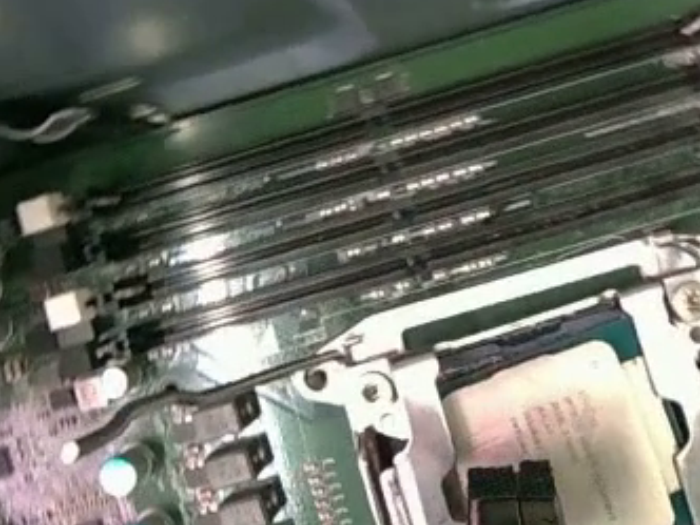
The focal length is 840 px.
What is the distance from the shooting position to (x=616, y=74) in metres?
0.17

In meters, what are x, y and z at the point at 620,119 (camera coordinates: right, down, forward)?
(0.057, -0.030, 0.169)

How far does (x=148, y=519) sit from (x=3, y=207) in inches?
2.98

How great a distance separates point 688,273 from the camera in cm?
16.7

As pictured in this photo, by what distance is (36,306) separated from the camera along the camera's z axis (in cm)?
19.8

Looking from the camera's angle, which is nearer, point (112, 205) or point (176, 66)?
point (176, 66)

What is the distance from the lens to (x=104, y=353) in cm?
17.9

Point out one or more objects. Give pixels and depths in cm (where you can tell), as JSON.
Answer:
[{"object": "thin wire lever", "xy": [197, 391]}, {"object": "cpu cover", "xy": [359, 391], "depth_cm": 18.0}]

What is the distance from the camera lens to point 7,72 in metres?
0.14

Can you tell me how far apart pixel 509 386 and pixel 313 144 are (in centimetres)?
6.6

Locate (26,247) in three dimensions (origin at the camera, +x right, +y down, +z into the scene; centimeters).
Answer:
(-7.1, -0.4, 19.7)

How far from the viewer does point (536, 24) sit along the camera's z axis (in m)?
0.17

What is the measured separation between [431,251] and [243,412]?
0.05 m

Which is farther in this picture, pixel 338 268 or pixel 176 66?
pixel 338 268

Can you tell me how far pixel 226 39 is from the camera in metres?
0.15

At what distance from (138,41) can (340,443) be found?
95mm

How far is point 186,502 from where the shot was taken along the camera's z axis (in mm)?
195
